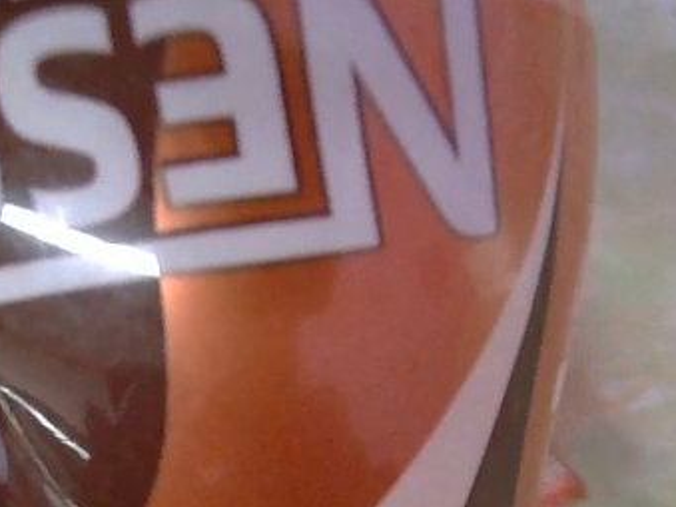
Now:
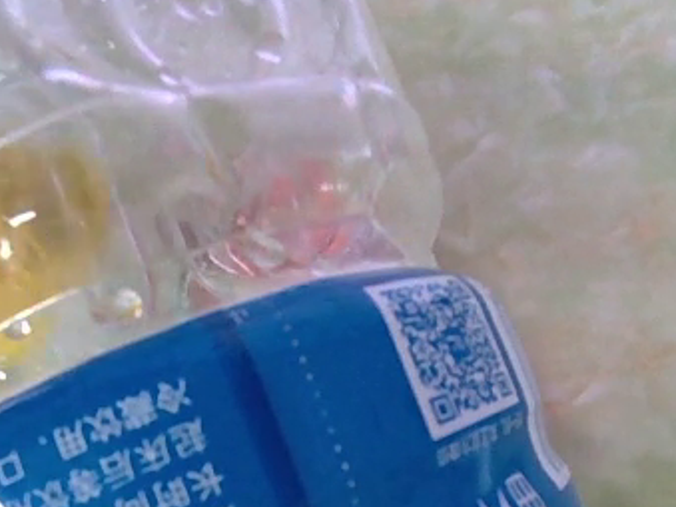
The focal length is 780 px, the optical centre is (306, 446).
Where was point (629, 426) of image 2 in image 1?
out of view
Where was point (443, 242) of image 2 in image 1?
hidden
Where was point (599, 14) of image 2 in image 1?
out of view
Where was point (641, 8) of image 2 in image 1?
out of view
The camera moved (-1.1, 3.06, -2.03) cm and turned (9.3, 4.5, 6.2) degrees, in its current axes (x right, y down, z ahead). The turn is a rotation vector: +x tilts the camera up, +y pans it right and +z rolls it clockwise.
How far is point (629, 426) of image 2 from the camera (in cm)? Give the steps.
Match in image 1: out of view, so can't triangulate
Estimated depth ≈ 24.1 cm
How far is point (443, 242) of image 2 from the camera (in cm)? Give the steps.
Match in image 1: hidden, so can't triangulate
Estimated depth ≈ 29.0 cm
